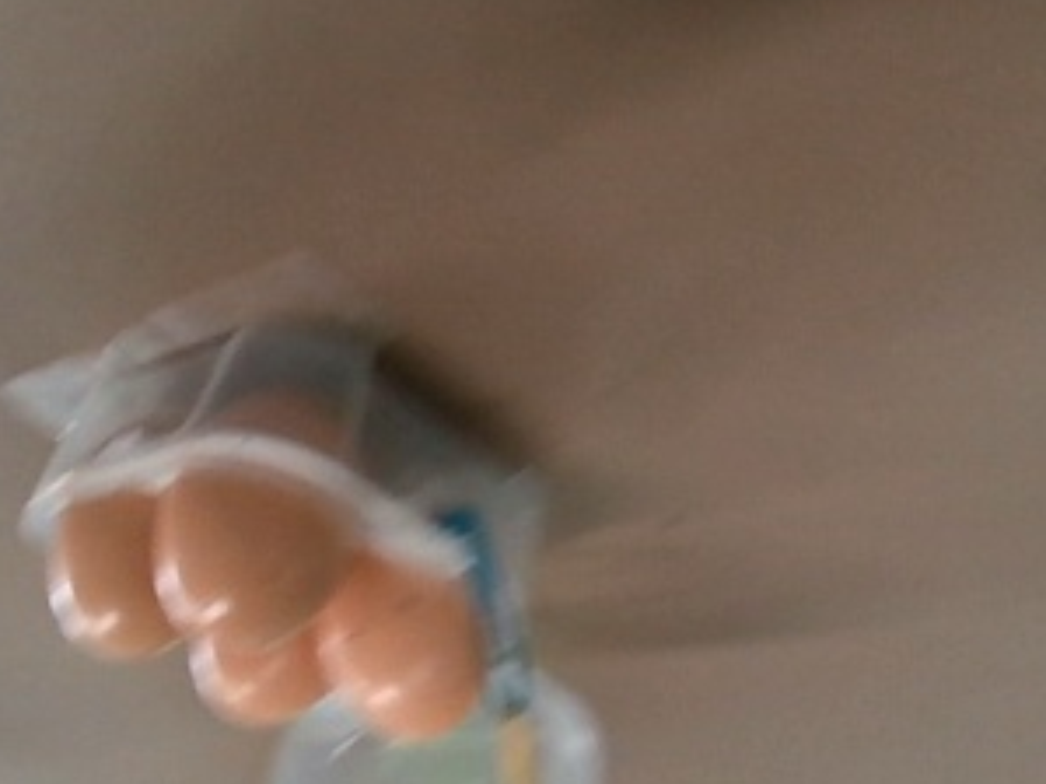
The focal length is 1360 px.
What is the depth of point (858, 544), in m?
0.320
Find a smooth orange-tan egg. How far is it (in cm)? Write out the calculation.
Position in the image: (400, 631)
Endpoints: (315, 626), (480, 676)
Apparent size = √((480 − 315)² + (676 − 626)²) = 172 px
Actual size ≈ 3.9 cm
Depth = focal length × actual size / apparent size = 1360 × 3.9 / 172 = 30.8 cm
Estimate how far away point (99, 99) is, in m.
0.249
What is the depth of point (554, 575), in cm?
37.5
